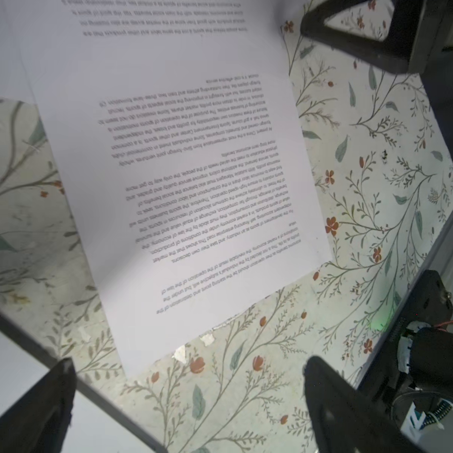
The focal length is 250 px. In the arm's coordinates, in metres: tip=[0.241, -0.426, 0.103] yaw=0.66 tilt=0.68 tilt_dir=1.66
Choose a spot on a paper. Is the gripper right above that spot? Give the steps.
Paper: at (160, 83)
Where the gripper would land: (135, 318)
Offset right in the image ≈ 0.014 m
Offset up in the image ≈ 0.157 m
Image right, in the arm's axes = (cos(yaw), sin(yaw)) = (cos(0.66), sin(0.66)) = (0.790, 0.613)
Image up, in the arm's axes = (-sin(yaw), cos(yaw)) = (-0.613, 0.790)
Move = offset right × image right + offset up × image up = 0.014 × (0.790, 0.613) + 0.157 × (-0.613, 0.790) = (-0.085, 0.133) m
New position = tip + move = (0.241, -0.426) + (-0.085, 0.133) = (0.156, -0.293) m
Length of the move = √((-0.085)² + 0.133²) = 0.158 m
Lined up (within 0.02 m)? 0.158 ≥ 0.02, so no
